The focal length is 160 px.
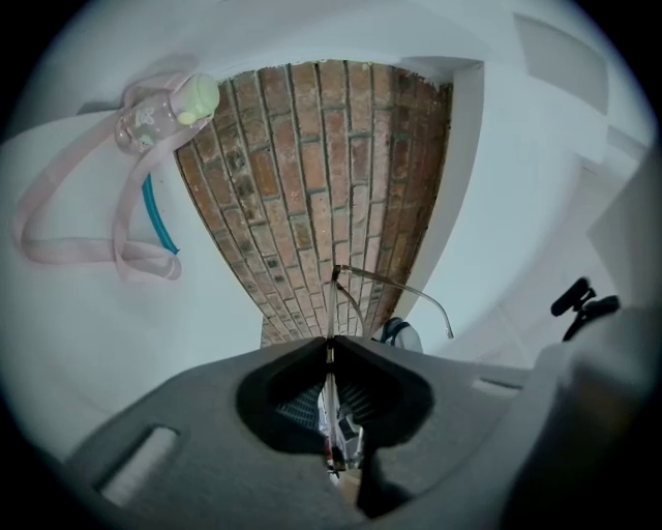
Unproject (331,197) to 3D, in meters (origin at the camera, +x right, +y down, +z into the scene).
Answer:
(0.003, -0.180, 0.406)

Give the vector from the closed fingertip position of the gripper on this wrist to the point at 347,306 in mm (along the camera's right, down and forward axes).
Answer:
(81, 180, 699)

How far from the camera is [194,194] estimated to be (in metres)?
0.316

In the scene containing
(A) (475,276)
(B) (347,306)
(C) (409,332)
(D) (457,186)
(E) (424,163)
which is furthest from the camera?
(B) (347,306)

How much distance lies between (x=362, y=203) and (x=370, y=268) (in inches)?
11.54

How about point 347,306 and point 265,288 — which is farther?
point 347,306

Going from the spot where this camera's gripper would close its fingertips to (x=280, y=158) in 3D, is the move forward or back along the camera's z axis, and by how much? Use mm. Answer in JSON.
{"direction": "forward", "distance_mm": 208}

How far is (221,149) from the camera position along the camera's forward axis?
26.9 cm

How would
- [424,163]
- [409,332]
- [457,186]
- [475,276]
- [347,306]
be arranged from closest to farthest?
[409,332]
[457,186]
[424,163]
[475,276]
[347,306]

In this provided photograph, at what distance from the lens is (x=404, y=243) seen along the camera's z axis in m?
0.576

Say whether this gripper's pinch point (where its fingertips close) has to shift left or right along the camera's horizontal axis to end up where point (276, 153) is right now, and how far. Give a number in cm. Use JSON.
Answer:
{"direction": "left", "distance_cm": 13.2}

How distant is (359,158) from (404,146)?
13.5 centimetres

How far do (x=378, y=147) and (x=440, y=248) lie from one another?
342 mm

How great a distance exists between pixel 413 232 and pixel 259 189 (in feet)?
1.747

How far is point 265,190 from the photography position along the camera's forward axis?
360 millimetres

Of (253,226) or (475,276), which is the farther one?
(475,276)

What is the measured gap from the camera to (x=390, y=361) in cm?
6.2

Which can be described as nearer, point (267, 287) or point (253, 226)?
point (253, 226)

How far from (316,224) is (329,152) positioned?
7.80 inches

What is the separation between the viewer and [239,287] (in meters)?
0.544

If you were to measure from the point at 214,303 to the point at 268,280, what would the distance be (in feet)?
0.710

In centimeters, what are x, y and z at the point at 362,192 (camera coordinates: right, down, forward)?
(9.0, -20.0, 41.1)

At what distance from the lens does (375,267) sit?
0.638m

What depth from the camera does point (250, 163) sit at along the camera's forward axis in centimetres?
30.7

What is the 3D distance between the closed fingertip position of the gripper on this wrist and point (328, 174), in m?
0.376

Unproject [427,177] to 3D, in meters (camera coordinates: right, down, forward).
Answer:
(0.302, -0.266, 0.404)

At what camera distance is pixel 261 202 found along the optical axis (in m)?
0.377
